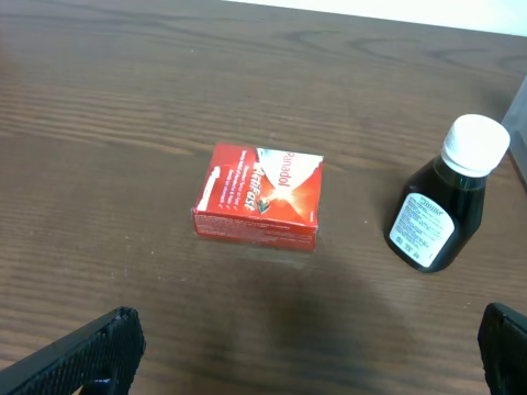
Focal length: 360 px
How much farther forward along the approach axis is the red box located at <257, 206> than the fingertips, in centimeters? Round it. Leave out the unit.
14
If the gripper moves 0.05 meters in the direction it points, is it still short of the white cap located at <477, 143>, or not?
yep
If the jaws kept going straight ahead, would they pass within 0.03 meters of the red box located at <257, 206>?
nope
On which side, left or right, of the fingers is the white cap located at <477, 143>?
right
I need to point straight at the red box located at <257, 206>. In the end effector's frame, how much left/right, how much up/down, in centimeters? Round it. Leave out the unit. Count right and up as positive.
[-3, -4]
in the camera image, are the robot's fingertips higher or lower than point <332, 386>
higher
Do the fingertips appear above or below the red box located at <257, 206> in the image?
below
